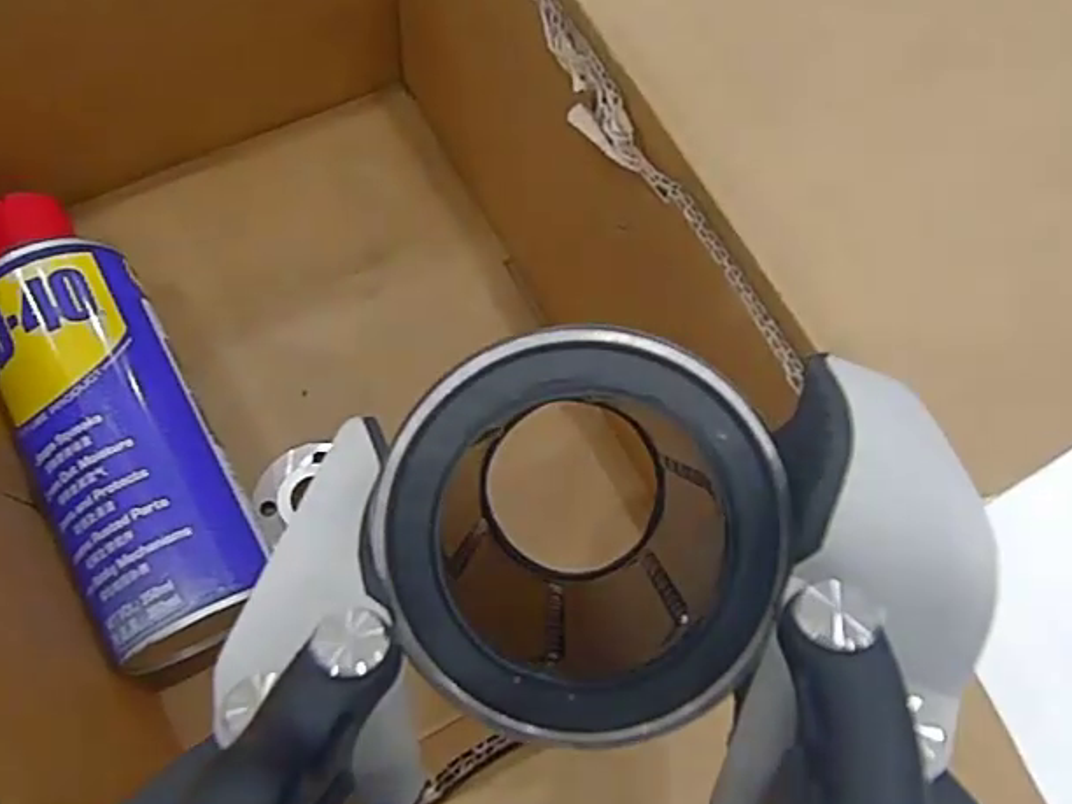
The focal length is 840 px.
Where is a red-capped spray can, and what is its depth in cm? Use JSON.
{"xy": [111, 452], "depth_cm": 29.1}
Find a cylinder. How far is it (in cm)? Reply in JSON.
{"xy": [585, 359], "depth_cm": 10.2}
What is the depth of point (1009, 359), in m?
0.226
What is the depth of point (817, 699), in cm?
7.8
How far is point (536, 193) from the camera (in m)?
0.344
